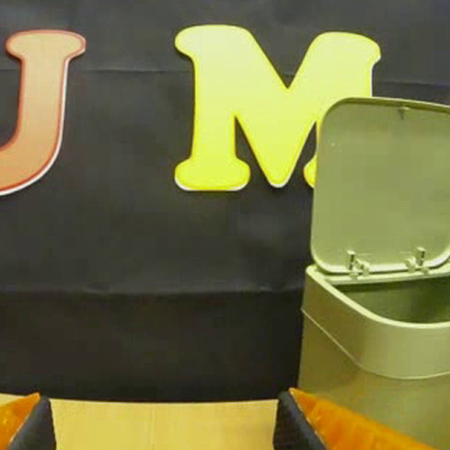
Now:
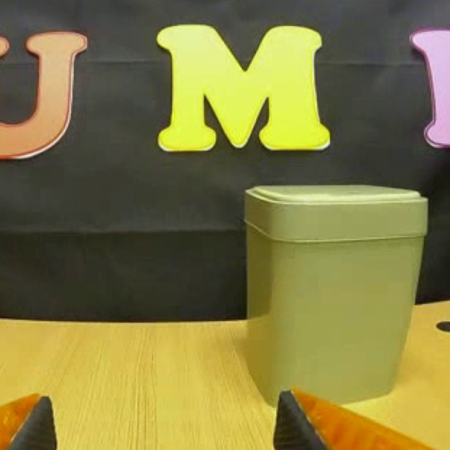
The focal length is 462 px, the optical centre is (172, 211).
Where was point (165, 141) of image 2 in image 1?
[184, 176]
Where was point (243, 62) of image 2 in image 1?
[285, 76]
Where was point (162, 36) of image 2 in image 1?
[182, 39]
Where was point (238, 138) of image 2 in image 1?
[277, 175]
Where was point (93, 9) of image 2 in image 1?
[94, 2]
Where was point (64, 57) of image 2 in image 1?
[55, 62]
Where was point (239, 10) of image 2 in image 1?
[279, 10]
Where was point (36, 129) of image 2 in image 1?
[17, 157]
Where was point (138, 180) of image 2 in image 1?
[148, 226]
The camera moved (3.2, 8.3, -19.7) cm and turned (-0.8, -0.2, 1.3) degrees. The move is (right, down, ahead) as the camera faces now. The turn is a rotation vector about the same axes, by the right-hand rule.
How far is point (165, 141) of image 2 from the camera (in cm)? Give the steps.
In image 1: (184, 176)
Lens distortion: too large to triangulate
Depth ≈ 84.9 cm
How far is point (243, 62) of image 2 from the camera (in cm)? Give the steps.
In image 1: (285, 76)
Lens distortion: too large to triangulate
Depth ≈ 86.7 cm
